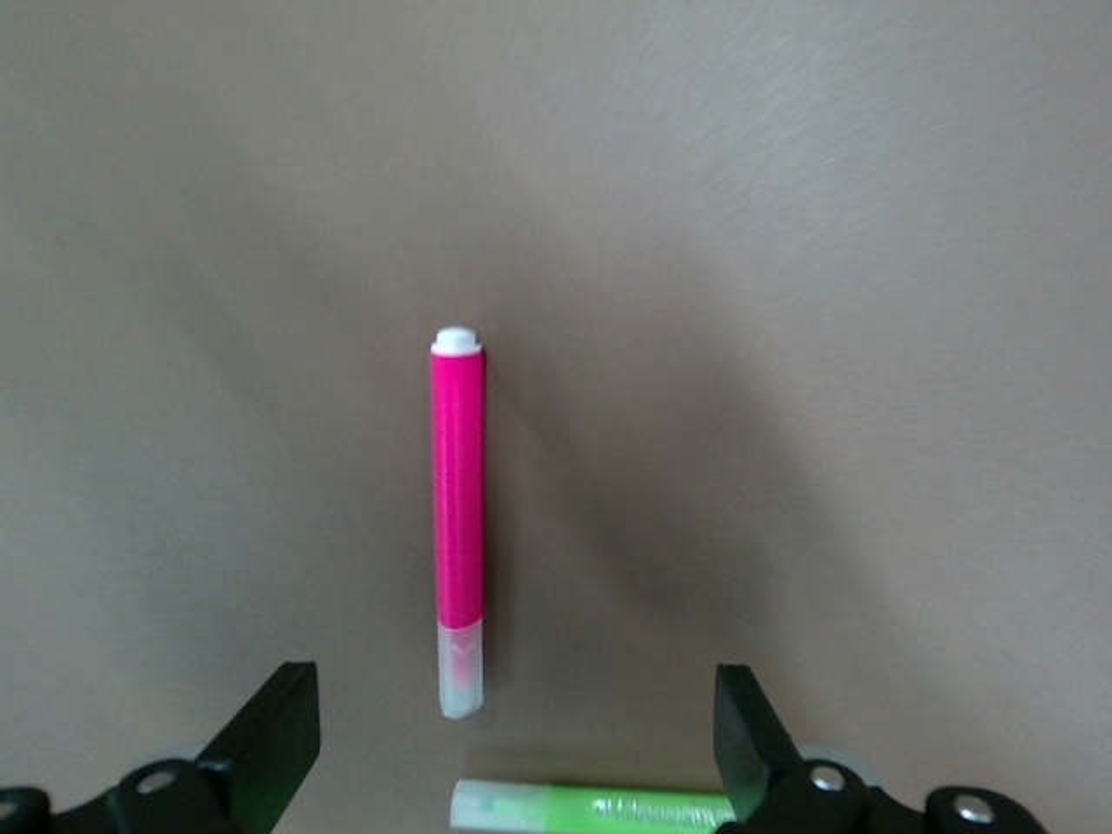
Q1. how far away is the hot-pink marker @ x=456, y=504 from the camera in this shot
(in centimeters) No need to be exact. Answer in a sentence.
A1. Along the camera's viewing axis, the hot-pink marker @ x=456, y=504 is 21 cm out.

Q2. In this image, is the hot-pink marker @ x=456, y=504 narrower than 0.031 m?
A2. Yes.

